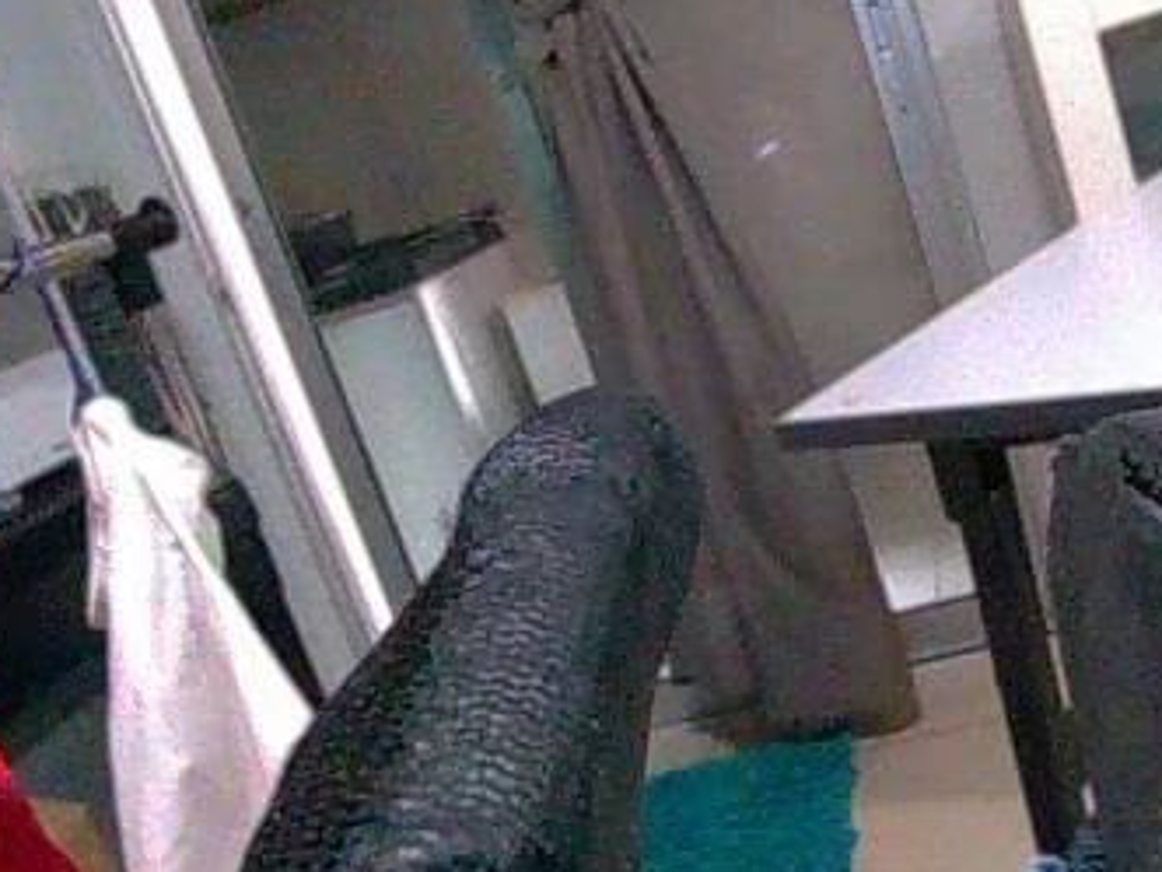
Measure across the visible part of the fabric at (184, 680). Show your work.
Physical span ≈ 7.8 cm
Edges: (110, 691), (279, 668)
Span in pixels = √((279 − 110)² + (691 − 668)²) = 171 px
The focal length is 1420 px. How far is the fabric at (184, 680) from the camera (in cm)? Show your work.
Depth = focal length × physical span ÷ span in pixels = 1420 × 7.8 ÷ 171 = 64.8 cm
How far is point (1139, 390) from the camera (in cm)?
58.0
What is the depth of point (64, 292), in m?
0.778
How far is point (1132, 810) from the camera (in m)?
0.077
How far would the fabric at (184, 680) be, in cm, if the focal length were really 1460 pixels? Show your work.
Depth = focal length × physical span ÷ span in pixels = 1460 × 7.8 ÷ 171 = 66.6 cm
